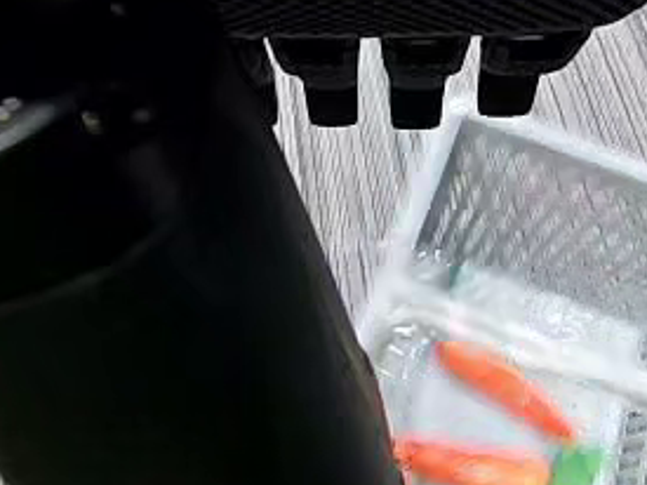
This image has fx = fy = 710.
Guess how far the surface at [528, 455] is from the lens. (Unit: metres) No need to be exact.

approx. 0.58 m

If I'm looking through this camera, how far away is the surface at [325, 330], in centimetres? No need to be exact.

approx. 7 cm

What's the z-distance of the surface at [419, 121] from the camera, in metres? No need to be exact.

approx. 0.19 m

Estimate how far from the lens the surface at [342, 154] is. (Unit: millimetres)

approx. 794 mm

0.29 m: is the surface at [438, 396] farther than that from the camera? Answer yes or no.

yes

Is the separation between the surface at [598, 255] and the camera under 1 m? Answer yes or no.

yes

